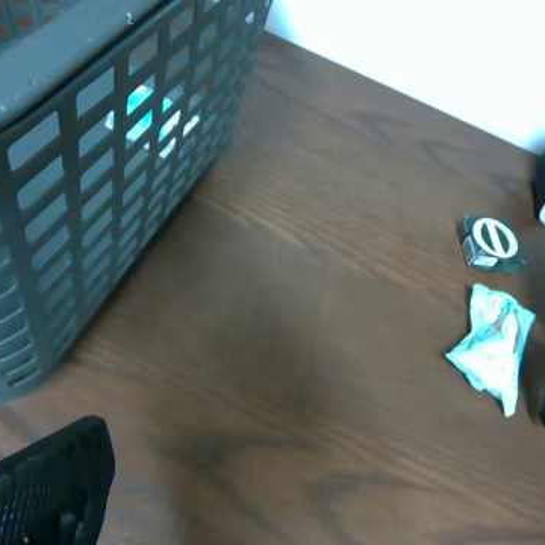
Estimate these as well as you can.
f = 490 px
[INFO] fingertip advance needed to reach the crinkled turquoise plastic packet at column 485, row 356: 0.295 m.
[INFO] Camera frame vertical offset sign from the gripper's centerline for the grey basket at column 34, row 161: Up.
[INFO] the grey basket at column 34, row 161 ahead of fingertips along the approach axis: 0.108 m.
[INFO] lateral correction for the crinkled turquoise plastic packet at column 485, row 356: Right.
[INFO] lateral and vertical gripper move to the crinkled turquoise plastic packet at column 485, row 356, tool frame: Right 0.126 m / down 0.190 m.
